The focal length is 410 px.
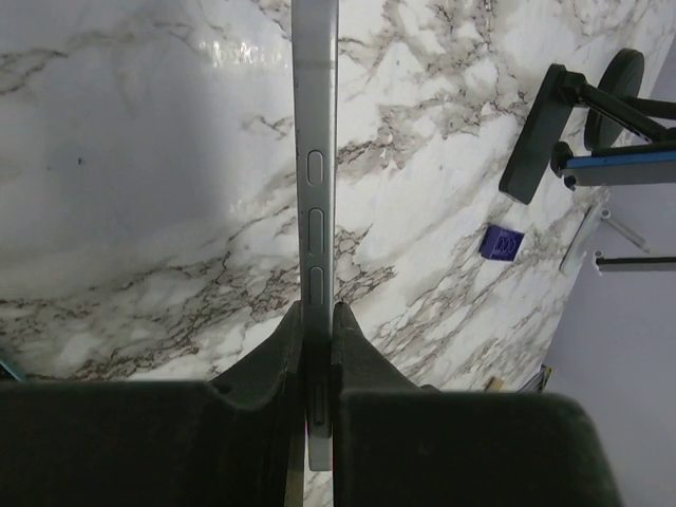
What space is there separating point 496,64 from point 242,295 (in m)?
0.236

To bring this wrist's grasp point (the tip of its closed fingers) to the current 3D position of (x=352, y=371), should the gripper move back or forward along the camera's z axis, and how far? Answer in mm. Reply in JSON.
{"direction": "back", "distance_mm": 65}

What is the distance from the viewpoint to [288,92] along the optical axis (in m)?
0.182

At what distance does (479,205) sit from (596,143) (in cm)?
23.1

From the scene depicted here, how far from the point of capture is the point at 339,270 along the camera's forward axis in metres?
0.255

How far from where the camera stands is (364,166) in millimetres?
235

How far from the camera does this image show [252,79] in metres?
0.168

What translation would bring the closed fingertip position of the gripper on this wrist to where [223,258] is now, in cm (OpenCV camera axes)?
(-4.8, -1.9, 4.3)

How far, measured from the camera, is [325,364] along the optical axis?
0.353 ft

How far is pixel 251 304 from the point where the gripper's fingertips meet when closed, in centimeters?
7.8

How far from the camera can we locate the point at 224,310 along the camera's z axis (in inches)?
8.05

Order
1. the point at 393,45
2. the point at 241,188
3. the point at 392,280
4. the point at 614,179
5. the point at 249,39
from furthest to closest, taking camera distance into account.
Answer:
the point at 614,179 > the point at 392,280 > the point at 393,45 > the point at 241,188 > the point at 249,39

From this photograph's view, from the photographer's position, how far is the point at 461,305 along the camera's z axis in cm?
41.2

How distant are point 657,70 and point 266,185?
66.2 cm

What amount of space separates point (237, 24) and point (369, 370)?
0.455 feet

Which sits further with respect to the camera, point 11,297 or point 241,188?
point 241,188

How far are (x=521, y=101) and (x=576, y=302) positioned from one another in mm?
584

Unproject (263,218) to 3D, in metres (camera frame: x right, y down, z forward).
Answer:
(-0.037, -0.019, 0.199)

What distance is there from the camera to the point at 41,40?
0.118m

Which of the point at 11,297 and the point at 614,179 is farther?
the point at 614,179

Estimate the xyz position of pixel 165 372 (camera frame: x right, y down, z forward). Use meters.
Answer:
(-0.083, 0.054, 0.194)

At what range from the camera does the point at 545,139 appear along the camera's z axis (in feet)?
1.228

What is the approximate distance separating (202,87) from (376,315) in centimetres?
20.1

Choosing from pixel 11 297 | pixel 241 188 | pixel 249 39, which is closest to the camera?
pixel 11 297

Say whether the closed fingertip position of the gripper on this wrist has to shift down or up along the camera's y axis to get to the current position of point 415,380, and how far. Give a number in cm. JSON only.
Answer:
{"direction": "down", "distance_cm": 10.2}

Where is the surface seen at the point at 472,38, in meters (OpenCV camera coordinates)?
(0.083, -0.138, 0.258)

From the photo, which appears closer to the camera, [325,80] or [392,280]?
[325,80]
